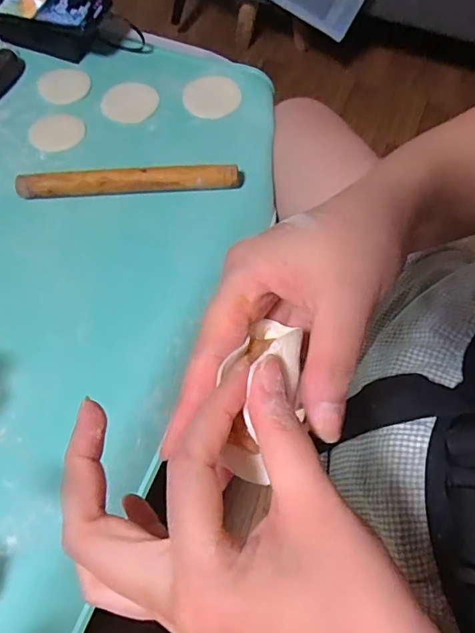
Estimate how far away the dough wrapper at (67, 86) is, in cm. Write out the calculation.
Edge pixels: (37, 85), (91, 85)
Actual size ≈ 7.0 cm
Size in the image = 91 - 37 = 54 px
Focal length ≈ 480 px
Depth = focal length × actual size / size in the image = 480 × 7.0 / 54 = 62.2 cm
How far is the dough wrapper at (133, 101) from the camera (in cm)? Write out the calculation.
Edge pixels: (100, 103), (159, 103)
Actual size ≈ 7.5 cm
Size in the image = 159 - 100 = 59 px
Depth = focal length × actual size / size in the image = 480 × 7.5 / 59 = 61.0 cm
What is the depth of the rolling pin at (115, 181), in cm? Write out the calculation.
Edge pixels: (15, 187), (241, 175)
Actual size ≈ 25.4 cm
Size in the image = √((241 - 15)² + (187 - 175)²) = 226 px
Depth = focal length × actual size / size in the image = 480 × 25.4 / 226 = 53.9 cm
